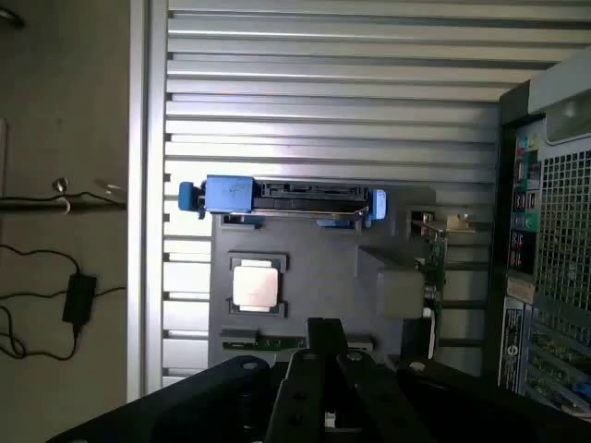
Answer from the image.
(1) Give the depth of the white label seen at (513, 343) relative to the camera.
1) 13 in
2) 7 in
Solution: 1
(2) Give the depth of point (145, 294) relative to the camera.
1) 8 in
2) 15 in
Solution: 2
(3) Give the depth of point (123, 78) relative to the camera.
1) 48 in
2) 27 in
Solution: 1
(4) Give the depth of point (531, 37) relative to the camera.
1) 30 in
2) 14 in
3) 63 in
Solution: 2
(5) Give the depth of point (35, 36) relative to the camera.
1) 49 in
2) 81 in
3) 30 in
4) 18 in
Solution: 1
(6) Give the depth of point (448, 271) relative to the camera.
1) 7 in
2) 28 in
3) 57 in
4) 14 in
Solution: 4
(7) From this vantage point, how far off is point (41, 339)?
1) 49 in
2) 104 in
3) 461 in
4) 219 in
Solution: 1
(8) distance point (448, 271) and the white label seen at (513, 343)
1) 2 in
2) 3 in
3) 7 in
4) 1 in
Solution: 2
